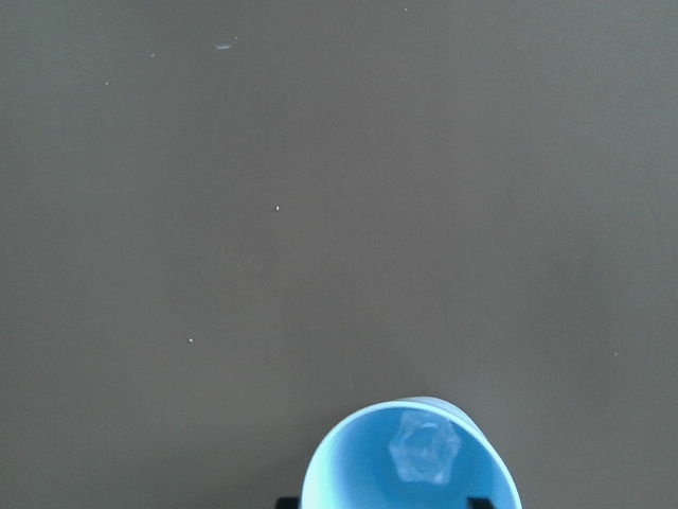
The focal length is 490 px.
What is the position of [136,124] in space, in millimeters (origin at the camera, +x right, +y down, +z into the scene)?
(-133, -83, 318)

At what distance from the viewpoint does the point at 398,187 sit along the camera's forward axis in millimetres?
267

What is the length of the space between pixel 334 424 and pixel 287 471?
0.119 ft

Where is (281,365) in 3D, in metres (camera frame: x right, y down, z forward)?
(-0.033, 0.062, 0.272)

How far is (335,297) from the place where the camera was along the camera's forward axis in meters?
0.269

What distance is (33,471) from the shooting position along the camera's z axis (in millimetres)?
305

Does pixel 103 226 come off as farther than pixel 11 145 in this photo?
No

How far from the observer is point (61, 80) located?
0.339 m

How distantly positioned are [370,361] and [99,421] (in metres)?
0.173

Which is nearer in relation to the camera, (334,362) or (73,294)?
(334,362)

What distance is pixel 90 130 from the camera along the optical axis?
0.327 m

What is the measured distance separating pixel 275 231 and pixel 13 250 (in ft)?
0.627

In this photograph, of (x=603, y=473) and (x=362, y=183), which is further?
(x=362, y=183)

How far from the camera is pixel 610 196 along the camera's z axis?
0.239 meters

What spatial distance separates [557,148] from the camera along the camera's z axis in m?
0.249

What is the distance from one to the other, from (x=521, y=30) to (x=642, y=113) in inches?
2.96

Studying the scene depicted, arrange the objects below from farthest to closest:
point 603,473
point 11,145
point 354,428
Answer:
point 11,145 → point 603,473 → point 354,428

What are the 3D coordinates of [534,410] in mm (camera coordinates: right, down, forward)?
(94, 76, 236)

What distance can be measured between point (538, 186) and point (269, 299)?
15.6 centimetres

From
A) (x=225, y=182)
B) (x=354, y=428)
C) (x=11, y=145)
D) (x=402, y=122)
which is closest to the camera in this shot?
(x=354, y=428)

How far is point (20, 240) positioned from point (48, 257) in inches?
1.08

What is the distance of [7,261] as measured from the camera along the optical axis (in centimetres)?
33.1

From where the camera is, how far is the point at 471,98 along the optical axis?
263mm
